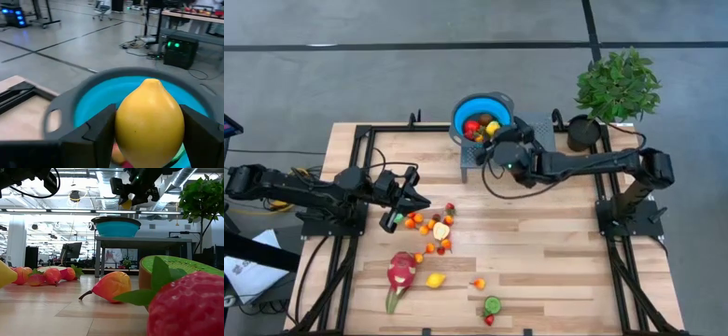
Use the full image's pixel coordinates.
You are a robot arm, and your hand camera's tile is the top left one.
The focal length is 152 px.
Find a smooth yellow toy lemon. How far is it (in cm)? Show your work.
Location: (149, 123)
Opposite edges: (124, 99), (175, 155)
Span in the image = sqrt((175 - 124)^2 + (155 - 99)^2) = 76 px
Real span ≈ 4.3 cm
Distance from the camera = focal length * real span / span in the image = 152 * 4.3 / 76 = 8.6 cm
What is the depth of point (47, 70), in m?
2.384
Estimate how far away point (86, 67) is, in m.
2.511
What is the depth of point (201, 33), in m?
2.524
